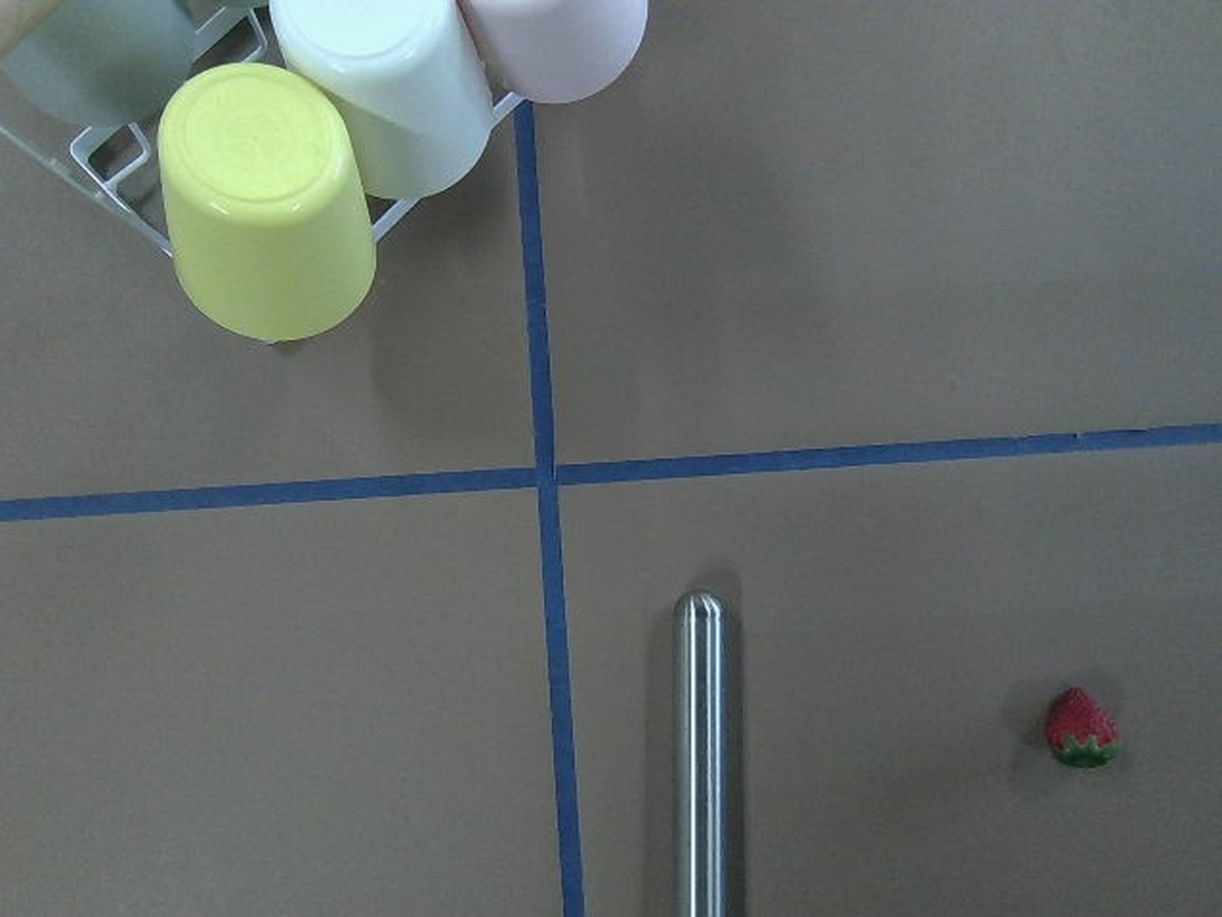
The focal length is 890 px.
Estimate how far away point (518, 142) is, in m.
0.440
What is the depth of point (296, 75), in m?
0.282
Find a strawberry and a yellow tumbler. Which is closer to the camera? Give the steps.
Strawberry: pixel (1083, 736), depth: about 40.7 cm
Yellow tumbler: pixel (260, 182), depth: about 27.6 cm
Compare the depths: 27.6 < 40.7
Closer to the camera: yellow tumbler
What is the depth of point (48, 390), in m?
0.420
